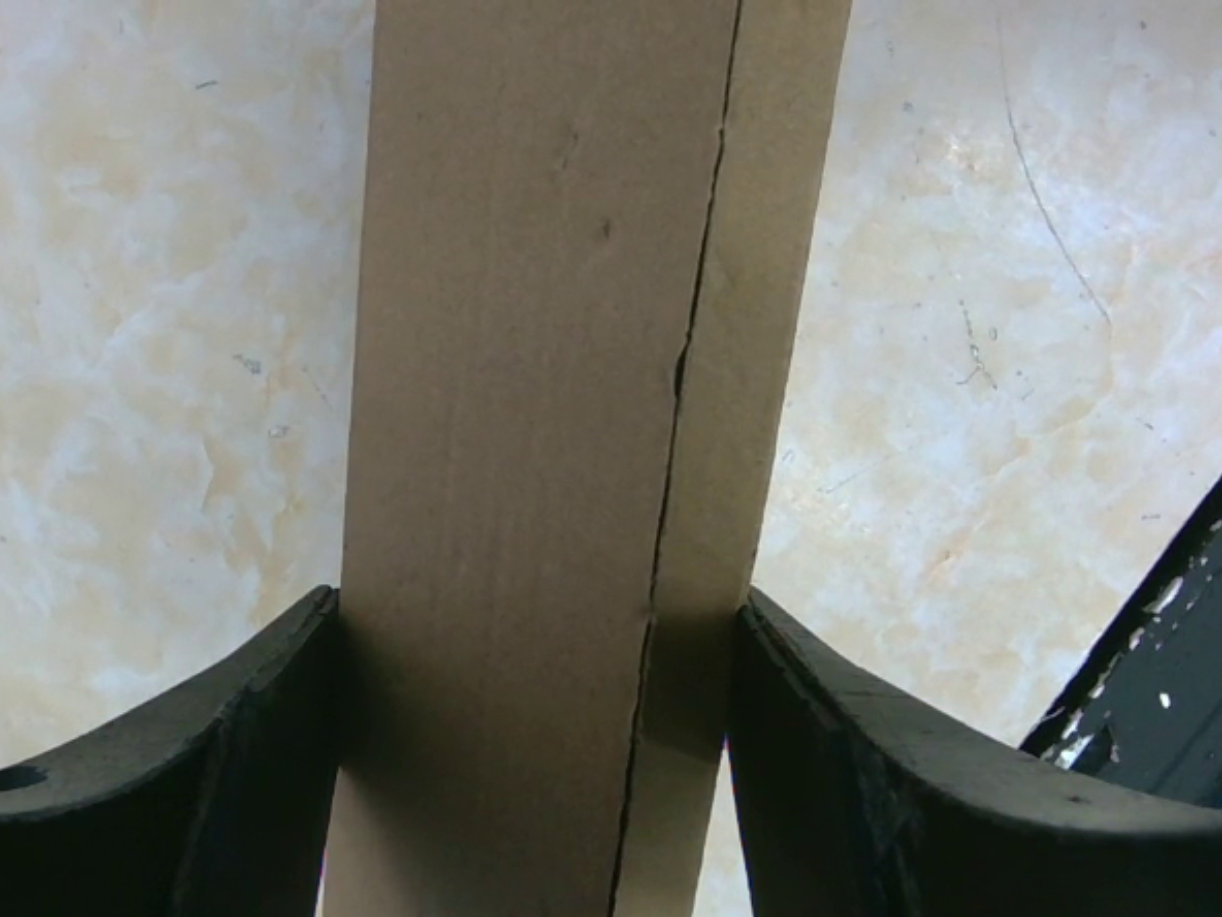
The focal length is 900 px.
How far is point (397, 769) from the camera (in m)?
0.12
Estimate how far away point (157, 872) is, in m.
0.07
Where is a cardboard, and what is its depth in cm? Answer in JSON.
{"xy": [597, 133], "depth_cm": 10.3}
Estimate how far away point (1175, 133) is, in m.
0.28
